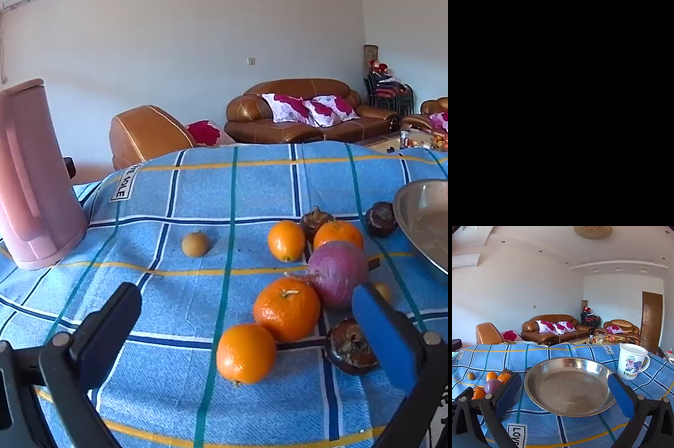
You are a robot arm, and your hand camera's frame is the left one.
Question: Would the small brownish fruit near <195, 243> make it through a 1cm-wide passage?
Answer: no

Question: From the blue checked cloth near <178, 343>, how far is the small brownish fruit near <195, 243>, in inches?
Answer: 4.3in

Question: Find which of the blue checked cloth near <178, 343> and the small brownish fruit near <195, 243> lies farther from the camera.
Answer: the small brownish fruit

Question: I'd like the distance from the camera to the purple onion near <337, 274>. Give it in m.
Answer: 0.165m

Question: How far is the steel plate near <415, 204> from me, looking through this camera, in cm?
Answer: 27.1cm

